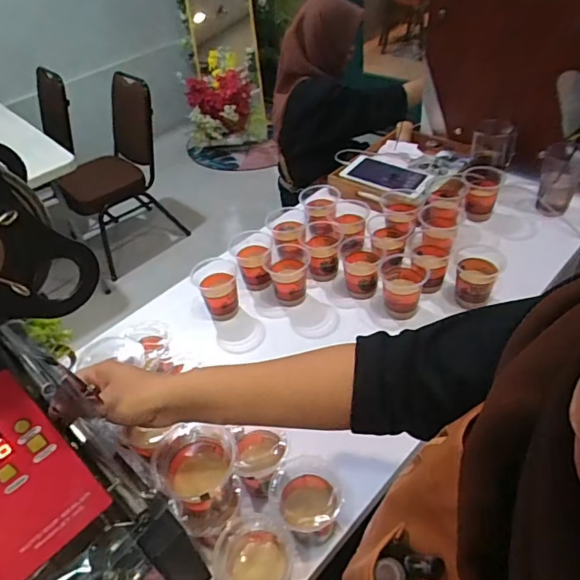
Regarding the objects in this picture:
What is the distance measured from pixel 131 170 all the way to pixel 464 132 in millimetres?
1636

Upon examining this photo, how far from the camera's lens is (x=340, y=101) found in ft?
4.881

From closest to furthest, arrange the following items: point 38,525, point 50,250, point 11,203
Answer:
point 11,203 → point 50,250 → point 38,525

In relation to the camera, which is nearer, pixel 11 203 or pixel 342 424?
pixel 11 203

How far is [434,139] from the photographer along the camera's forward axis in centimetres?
130.7

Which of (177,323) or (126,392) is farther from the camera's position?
(177,323)

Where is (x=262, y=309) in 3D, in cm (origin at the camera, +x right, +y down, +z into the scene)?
(-5.5, 3.9, 96.2)

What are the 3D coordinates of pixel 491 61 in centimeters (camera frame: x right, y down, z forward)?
(51.0, -57.9, 123.0)

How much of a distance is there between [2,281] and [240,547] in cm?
42.2

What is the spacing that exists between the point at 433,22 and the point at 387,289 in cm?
72.1

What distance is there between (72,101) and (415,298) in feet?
7.229

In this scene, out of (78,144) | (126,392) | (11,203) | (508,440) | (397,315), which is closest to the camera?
(508,440)

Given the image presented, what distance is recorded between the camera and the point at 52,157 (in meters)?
2.456

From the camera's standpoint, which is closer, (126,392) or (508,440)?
(508,440)

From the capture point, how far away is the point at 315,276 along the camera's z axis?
3.295 ft

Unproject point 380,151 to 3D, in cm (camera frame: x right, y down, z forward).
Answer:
(23.4, -35.9, 126.2)

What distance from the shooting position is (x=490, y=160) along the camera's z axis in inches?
45.17

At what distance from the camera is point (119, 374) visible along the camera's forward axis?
48.8 cm

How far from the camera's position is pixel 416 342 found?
0.457 metres

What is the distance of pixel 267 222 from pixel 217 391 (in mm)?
691

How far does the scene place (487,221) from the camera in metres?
1.084

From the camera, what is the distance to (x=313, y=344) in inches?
35.44

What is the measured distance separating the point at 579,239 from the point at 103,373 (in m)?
0.986
